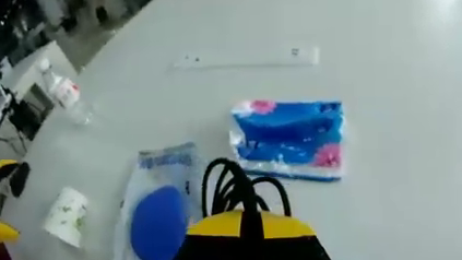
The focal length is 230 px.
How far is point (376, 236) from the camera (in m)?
0.18
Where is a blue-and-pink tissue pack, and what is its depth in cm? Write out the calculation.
Position in the image: (286, 140)
Edge pixels: (230, 139), (342, 141)
Span in the image = sqrt((342 - 230)^2 + (141 - 139)^2) = 112 px
Actual span ≈ 12.9 cm
Depth = focal length * actual span / span in the image = 230 * 12.9 / 112 = 26.5 cm
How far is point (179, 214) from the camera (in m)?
0.24
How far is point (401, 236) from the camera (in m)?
0.17
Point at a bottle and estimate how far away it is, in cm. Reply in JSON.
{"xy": [63, 89], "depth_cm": 34.9}
